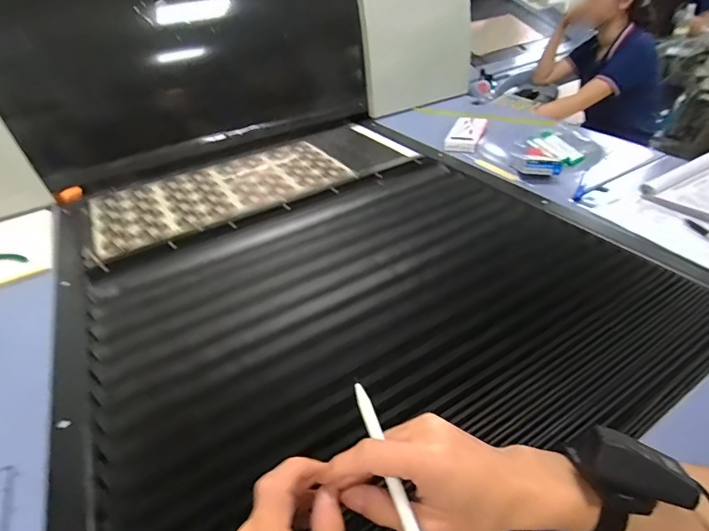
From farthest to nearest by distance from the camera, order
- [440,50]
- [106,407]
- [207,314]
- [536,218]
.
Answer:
[440,50] > [536,218] > [207,314] > [106,407]

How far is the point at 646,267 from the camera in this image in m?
0.533

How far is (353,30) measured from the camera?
106.1 centimetres

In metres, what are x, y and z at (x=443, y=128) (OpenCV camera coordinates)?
(0.222, -0.342, 0.956)

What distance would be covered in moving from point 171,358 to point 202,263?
0.202 m

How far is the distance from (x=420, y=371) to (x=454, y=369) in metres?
0.042

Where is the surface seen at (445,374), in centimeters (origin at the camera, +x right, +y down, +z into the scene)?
(10.6, 12.8, 45.0)

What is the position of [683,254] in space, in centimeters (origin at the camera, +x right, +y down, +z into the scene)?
(46.9, -1.5, 54.8)

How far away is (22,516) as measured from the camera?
340mm

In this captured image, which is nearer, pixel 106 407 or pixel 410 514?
pixel 410 514

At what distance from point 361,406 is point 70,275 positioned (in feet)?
1.873

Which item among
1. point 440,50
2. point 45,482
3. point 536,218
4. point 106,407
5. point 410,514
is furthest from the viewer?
point 440,50

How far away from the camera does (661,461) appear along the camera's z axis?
0.254 m

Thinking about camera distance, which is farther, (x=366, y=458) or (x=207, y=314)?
(x=207, y=314)

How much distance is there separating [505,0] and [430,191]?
1950 millimetres

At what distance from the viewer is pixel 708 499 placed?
0.259m

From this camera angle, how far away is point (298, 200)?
2.553 ft

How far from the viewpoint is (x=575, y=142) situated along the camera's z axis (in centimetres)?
88.5

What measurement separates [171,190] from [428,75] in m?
0.845

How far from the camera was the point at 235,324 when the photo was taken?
0.537 m

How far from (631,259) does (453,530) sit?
48.1cm

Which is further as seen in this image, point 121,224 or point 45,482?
point 121,224

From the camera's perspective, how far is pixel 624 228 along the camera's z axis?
0.608 metres
